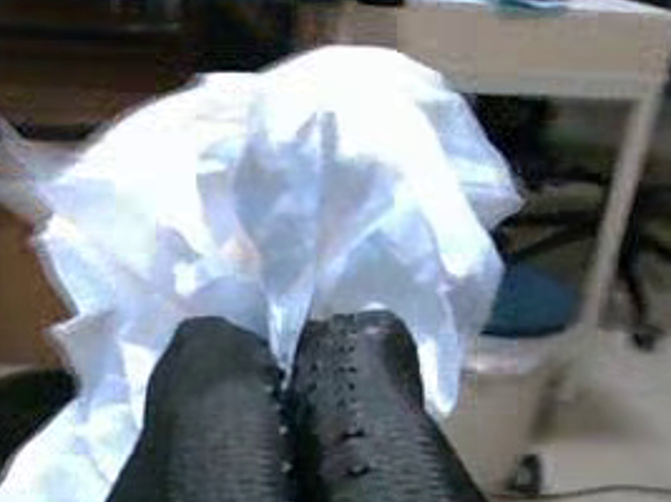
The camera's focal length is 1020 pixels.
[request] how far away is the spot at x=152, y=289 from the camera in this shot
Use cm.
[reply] 11.4 cm
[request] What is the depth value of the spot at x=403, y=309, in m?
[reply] 0.108 m
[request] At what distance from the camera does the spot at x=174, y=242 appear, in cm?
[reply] 11.5 cm
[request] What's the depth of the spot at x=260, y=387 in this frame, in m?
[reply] 0.077 m
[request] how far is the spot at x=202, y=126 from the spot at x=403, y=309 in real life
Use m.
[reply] 0.039 m
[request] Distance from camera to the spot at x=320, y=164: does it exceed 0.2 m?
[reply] no
